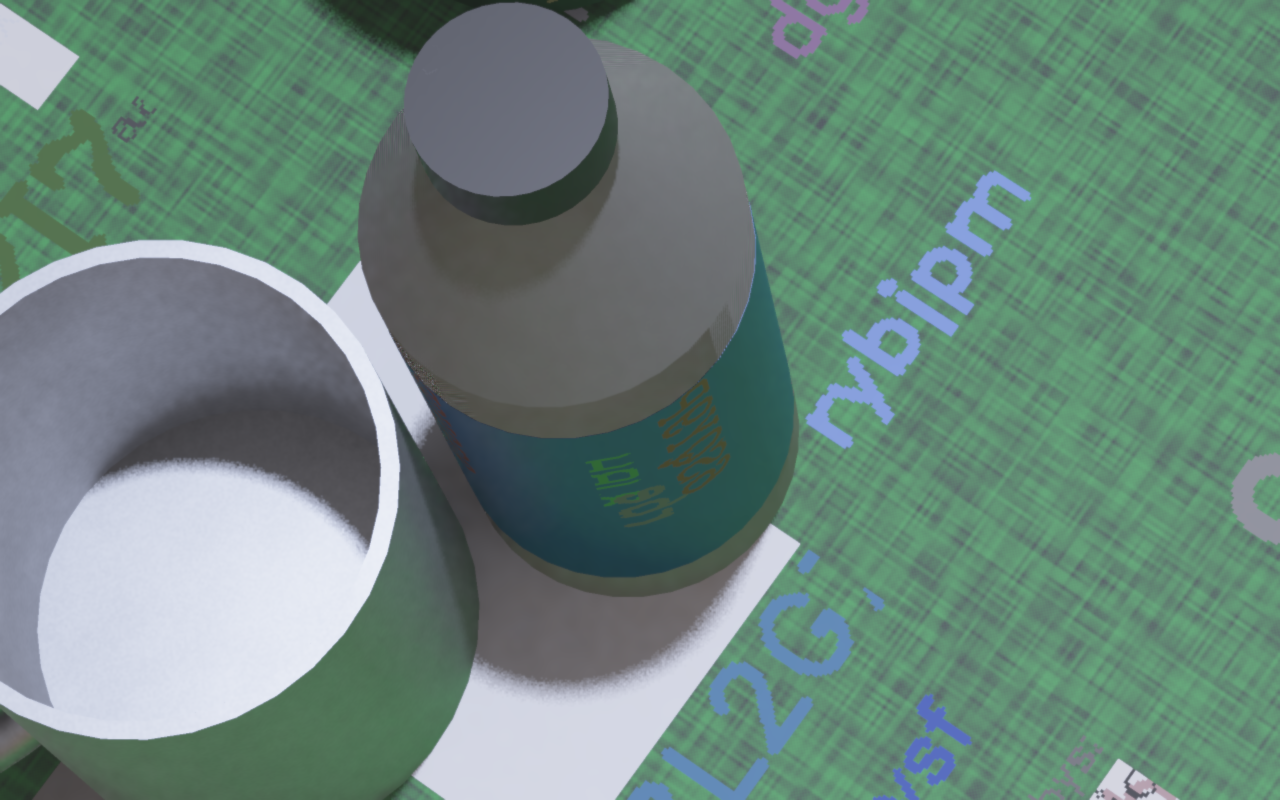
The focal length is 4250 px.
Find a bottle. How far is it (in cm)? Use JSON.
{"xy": [582, 301], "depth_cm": 64.4}
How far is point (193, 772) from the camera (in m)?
0.708
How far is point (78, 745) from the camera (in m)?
0.694
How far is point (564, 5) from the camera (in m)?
0.802
